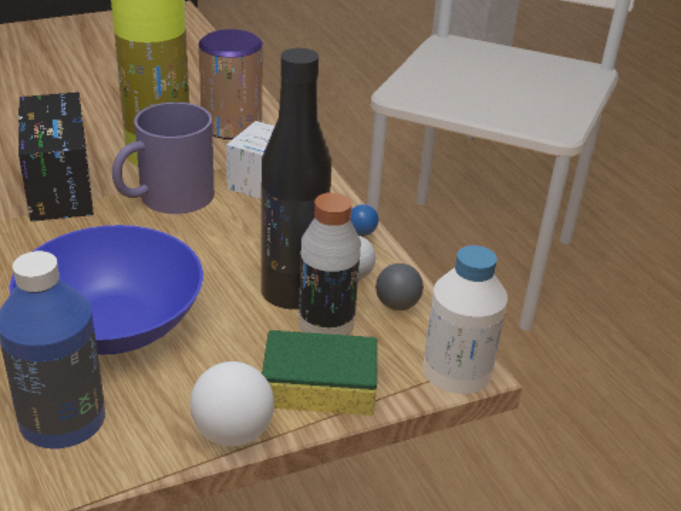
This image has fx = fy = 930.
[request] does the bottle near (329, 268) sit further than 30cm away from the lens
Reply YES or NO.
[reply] YES
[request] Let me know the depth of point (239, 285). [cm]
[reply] 86.8
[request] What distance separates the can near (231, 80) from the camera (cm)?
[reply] 105.6
